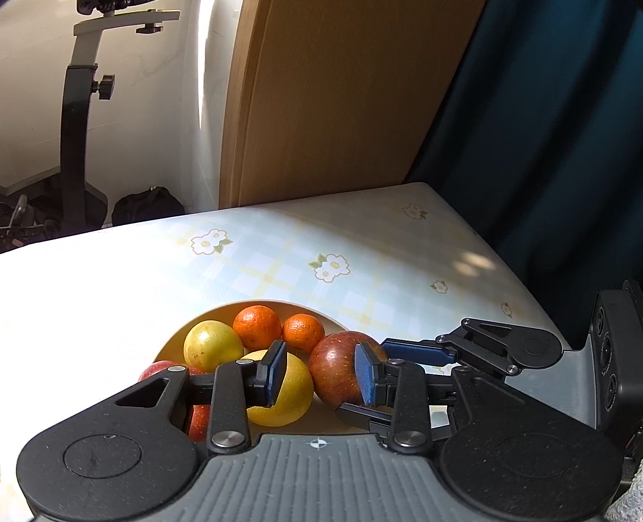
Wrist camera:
How far is the spot at pixel (567, 263) to the spot at pixel (421, 483)?
A) 54.7 cm
B) 7.4 cm
C) 28.1 cm
D) 14.5 cm
Answer: A) 54.7 cm
Estimate the camera's range to the spot at pixel (567, 263).
A) 72.4 cm
B) 127.9 cm
C) 41.0 cm
Answer: C) 41.0 cm
Measured from the camera, is the spot at pixel (421, 483) farther than the spot at pixel (373, 275)?
A) Yes
B) No
Answer: B) No
Range to the spot at pixel (527, 244)?
A) 93.7 cm
B) 45.8 cm
Answer: B) 45.8 cm
Determine whether the spot at pixel (173, 279) or the spot at pixel (120, 372) is closer to the camera.
A) the spot at pixel (120, 372)
B) the spot at pixel (173, 279)
Answer: A) the spot at pixel (120, 372)
I want to know how far the spot at pixel (556, 374) is from the camera.
A) 36.1 cm
B) 14.9 cm
C) 23.2 cm
D) 56.2 cm
Answer: B) 14.9 cm
What is the Euclidean distance between the spot at pixel (173, 279) and the spot at pixel (120, 372)?
A) 5.6 cm
B) 11.1 cm
C) 2.8 cm
D) 21.9 cm
Answer: B) 11.1 cm
